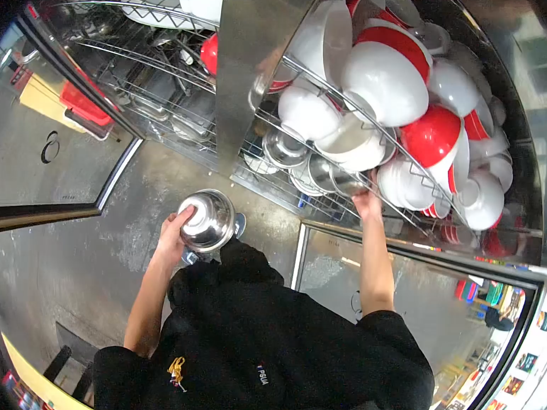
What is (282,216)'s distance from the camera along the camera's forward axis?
4.833ft

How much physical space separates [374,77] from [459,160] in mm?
224

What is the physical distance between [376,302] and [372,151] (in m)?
0.312

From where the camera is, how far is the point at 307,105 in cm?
32.8

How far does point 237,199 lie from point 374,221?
110.4cm

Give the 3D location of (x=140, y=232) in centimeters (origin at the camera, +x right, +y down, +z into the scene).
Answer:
(-88.9, 17.7, 124.0)

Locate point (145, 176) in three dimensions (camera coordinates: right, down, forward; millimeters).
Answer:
(-853, -194, 1262)

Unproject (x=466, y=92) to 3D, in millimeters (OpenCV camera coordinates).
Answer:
(334, -205, 227)

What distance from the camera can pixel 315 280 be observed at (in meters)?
1.576

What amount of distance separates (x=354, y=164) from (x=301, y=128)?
4.81 inches

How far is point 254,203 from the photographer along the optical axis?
1474mm

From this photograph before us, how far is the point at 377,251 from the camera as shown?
1.576 feet

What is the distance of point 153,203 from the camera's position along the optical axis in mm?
1282

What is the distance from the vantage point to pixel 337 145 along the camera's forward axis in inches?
17.47

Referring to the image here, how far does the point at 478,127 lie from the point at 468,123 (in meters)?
0.023

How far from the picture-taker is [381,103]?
0.664 ft

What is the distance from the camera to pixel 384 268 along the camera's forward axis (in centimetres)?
44.1
